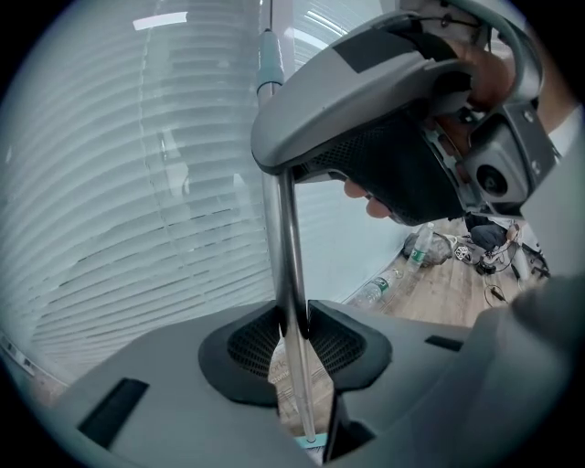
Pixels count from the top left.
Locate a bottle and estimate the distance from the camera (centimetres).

<377, 291>, 57 centimetres

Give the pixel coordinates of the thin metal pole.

<292, 275>

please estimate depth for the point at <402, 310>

Around 53 centimetres.

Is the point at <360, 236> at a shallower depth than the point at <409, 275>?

Yep.

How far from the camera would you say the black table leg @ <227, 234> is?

I don't see any black table leg in this image.

